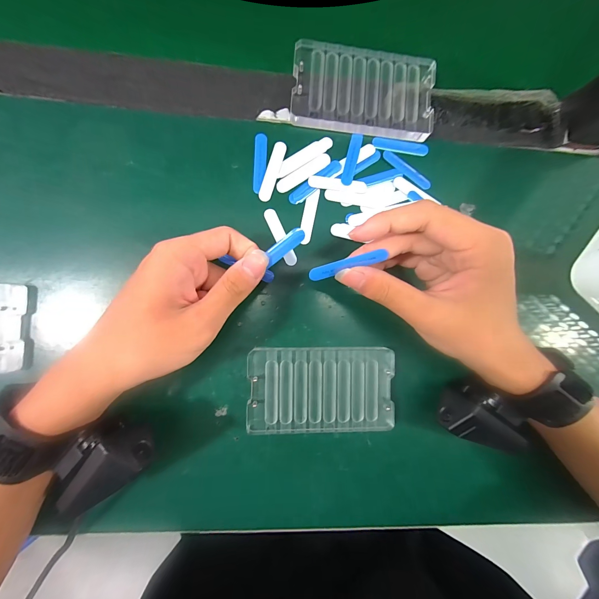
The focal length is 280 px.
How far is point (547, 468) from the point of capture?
239mm

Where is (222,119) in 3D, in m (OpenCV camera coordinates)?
(-0.065, -0.152, 0.234)

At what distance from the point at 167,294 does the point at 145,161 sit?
5.50 inches

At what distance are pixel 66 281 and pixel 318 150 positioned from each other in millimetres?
235

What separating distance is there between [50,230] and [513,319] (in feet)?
1.120

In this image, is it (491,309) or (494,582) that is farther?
(494,582)

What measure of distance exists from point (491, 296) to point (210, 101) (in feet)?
0.852

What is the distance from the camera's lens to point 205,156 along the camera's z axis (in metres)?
0.234

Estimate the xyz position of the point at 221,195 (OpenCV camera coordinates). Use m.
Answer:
(-0.067, -0.088, 0.236)

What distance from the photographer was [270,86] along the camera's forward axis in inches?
9.42

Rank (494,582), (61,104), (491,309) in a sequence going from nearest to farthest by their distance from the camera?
1. (491,309)
2. (61,104)
3. (494,582)

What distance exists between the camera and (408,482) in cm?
24.8

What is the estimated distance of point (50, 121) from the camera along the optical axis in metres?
0.222

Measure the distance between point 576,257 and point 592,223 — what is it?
0.043 meters

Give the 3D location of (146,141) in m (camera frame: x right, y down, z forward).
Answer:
(-0.126, -0.131, 0.229)

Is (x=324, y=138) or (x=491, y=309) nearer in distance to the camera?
(x=491, y=309)

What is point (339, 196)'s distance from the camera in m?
0.240

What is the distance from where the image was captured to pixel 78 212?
0.738ft

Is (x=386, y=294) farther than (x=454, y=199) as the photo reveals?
No

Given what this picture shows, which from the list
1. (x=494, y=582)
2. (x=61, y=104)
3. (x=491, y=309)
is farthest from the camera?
(x=494, y=582)

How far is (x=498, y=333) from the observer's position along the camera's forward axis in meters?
0.167

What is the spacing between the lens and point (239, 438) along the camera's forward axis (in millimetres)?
230

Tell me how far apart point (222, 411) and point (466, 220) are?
22.2 centimetres
